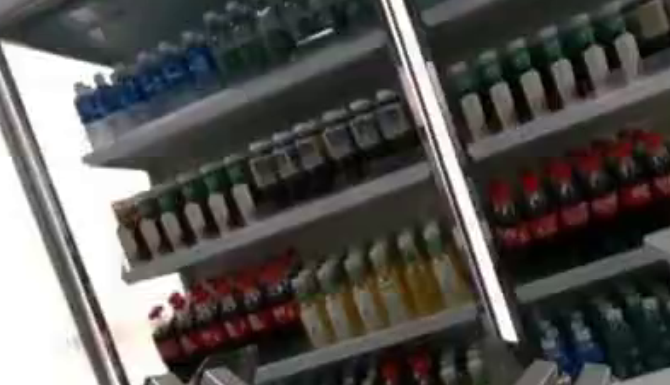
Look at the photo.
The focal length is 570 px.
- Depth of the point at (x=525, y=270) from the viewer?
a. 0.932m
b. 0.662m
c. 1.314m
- c. 1.314m
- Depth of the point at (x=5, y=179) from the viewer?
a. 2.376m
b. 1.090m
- a. 2.376m
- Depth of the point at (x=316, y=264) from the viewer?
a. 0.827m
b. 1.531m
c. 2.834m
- b. 1.531m
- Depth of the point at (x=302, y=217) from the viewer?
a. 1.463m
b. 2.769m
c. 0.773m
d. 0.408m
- a. 1.463m
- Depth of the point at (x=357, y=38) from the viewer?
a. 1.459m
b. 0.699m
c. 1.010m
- a. 1.459m
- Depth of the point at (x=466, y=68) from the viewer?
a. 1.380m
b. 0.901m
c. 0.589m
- a. 1.380m
